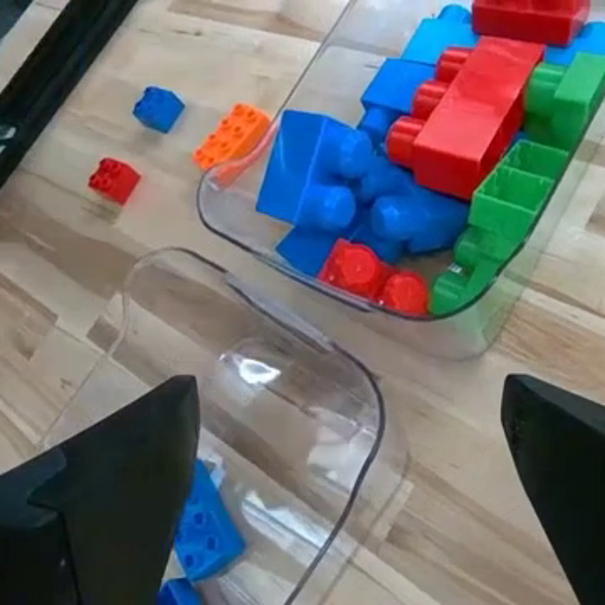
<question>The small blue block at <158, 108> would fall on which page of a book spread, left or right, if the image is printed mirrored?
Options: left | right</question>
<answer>right</answer>
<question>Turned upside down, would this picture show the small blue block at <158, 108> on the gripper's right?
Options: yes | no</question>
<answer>yes</answer>
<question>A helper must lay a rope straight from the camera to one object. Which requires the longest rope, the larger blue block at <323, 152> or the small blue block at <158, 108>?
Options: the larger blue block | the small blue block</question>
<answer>the small blue block</answer>
